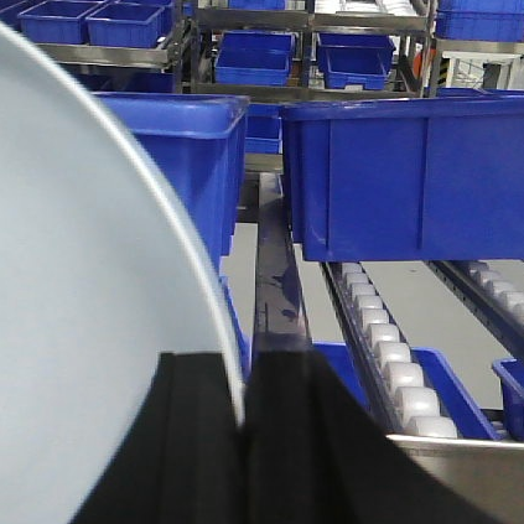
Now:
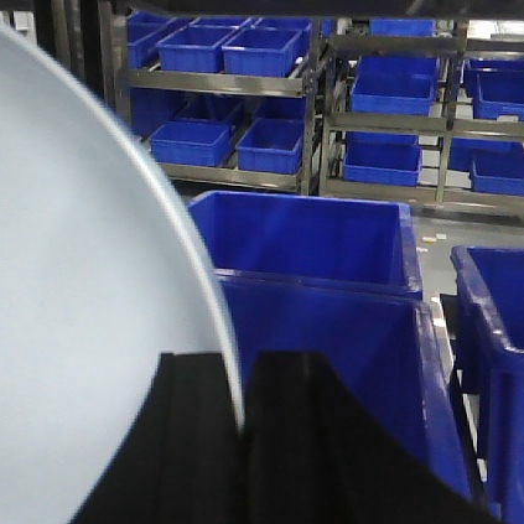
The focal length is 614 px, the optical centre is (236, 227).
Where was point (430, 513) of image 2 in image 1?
on the gripper
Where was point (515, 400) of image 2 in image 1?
[299, 149]
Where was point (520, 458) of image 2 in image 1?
[307, 198]
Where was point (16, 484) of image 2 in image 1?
out of view
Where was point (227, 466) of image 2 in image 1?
on the gripper
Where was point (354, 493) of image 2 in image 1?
on the gripper
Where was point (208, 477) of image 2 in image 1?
on the gripper
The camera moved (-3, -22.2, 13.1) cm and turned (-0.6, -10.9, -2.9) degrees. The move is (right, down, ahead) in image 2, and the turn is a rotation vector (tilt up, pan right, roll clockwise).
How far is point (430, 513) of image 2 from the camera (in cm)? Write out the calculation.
In image 1: it moves with the camera, so can't triangulate
Depth by eye ≈ 7.1 cm
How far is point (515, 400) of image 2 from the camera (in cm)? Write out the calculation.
In image 1: (299, 149)
Lens distortion: small
Without the rotation = (299, 149) rotated by (0.6, 10.9, 2.9) degrees = (425, 146)
Shift in y = 146 - 400 = -254 px
Pixels from centre = 146 - 227 = -81 px
Depth = (focal length · move down - pixels from centre · move ahead) / shift = (614 · (-22.2) - (-81) · 13.1) / (-254) = (-13630.8 - (-1061.1)) / (-254) = -12569.7 / (-254) = 49.5 cm
